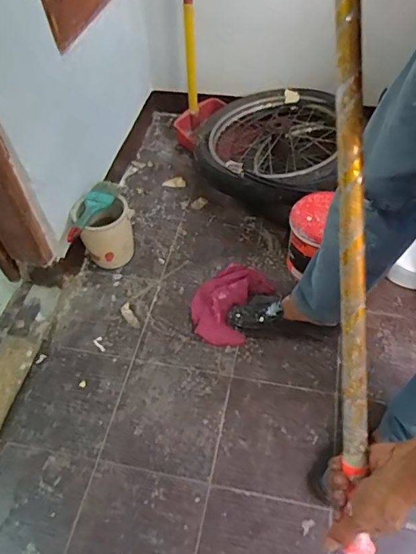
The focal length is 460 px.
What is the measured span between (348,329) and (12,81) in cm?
84.3

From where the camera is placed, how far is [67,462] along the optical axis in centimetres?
102.4

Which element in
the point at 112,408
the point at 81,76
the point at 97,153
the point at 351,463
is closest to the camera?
the point at 351,463

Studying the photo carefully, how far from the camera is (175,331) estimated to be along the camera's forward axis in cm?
122.0

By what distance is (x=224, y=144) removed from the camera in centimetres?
154.6

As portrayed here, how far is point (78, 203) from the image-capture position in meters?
1.267

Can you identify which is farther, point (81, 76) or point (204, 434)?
point (81, 76)

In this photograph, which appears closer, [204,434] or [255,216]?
[204,434]

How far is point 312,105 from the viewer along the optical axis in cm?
157.8

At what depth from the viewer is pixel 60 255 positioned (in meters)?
1.254

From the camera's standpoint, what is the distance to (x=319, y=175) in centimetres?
130.5

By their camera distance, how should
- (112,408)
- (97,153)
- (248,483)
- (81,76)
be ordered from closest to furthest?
(248,483) < (112,408) < (81,76) < (97,153)

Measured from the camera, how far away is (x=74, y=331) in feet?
4.029

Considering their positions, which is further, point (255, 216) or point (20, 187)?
point (255, 216)

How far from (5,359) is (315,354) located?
0.778 metres

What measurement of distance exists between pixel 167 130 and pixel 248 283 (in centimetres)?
80.2

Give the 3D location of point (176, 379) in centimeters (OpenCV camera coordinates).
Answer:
(-7.6, 24.9, 113.0)

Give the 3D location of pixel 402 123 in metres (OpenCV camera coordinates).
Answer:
(0.265, -0.209, 0.621)

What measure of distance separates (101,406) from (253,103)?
115.0 cm

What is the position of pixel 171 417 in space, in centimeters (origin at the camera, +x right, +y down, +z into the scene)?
(-8.5, 32.4, 106.7)

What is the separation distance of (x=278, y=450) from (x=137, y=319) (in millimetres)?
494

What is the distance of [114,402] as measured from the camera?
1102 mm

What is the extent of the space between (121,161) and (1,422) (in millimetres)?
948
